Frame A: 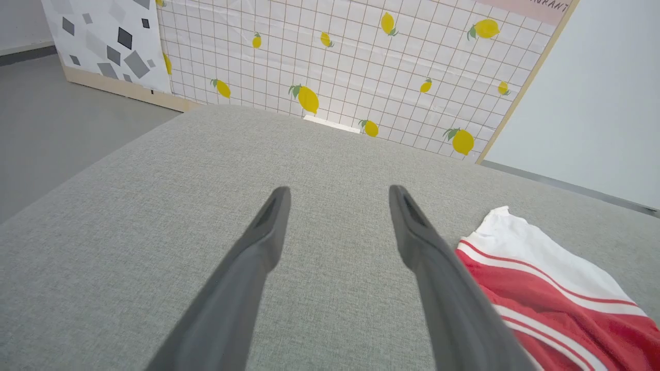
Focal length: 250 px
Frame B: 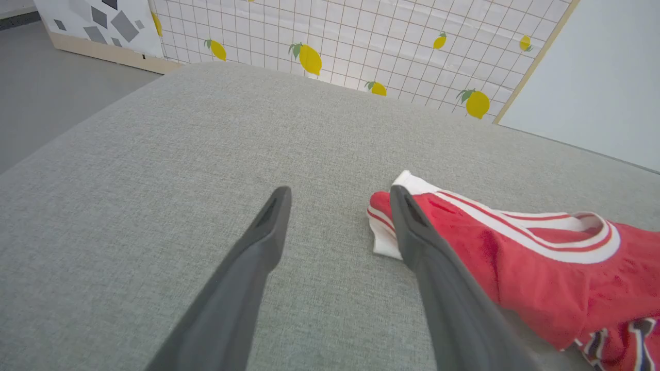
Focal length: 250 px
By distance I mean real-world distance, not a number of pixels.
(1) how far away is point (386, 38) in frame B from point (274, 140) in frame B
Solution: About 68.1 centimetres
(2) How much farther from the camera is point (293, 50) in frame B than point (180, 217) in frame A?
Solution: 61.2 centimetres
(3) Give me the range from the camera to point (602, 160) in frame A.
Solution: About 103.4 centimetres
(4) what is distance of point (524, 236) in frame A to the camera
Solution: About 27.7 centimetres
